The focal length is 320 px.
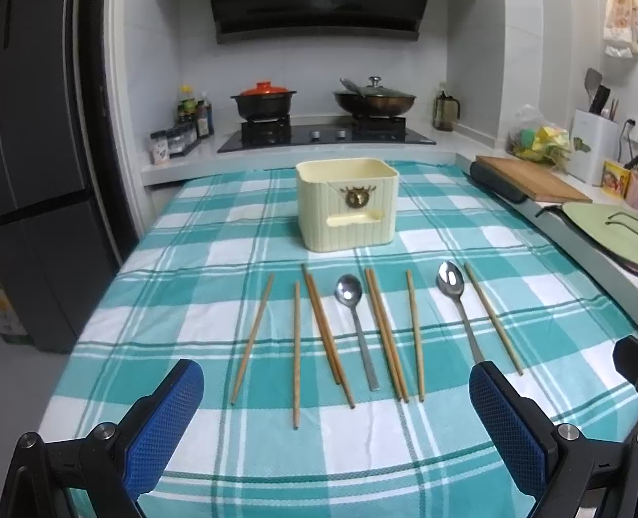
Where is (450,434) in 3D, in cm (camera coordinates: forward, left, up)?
(24.6, -12.2, -16.3)

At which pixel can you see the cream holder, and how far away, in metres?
(347, 205), 0.494 metres

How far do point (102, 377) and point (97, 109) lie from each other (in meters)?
0.793

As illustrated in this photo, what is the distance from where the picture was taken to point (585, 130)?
71.3cm

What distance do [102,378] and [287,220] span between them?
0.452 metres

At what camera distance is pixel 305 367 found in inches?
13.03

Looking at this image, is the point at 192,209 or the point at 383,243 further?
the point at 192,209

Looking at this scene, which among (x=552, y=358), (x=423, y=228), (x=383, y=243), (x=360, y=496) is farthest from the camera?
(x=423, y=228)

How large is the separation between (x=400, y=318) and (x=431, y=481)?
0.704 feet

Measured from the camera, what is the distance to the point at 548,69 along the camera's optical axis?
0.800 meters

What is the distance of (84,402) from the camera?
27.1cm

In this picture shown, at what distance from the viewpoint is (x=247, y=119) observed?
1.087m

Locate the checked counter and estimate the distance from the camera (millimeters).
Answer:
(285, 498), 205 millimeters

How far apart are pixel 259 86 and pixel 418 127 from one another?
0.717 meters

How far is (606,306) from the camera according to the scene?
0.363 metres

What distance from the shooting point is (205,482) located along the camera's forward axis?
21.4cm

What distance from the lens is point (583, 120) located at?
710 millimetres

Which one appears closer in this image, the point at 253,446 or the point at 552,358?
the point at 253,446

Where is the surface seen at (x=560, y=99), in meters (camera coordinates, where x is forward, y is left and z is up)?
(0.786, -0.848, 0.587)
